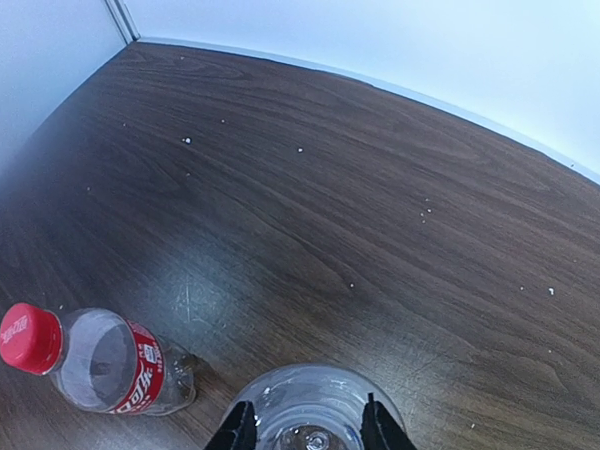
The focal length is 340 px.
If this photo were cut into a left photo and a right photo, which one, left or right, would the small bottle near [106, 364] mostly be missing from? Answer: right
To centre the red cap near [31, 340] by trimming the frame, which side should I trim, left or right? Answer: right
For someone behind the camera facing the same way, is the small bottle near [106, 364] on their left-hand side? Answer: yes
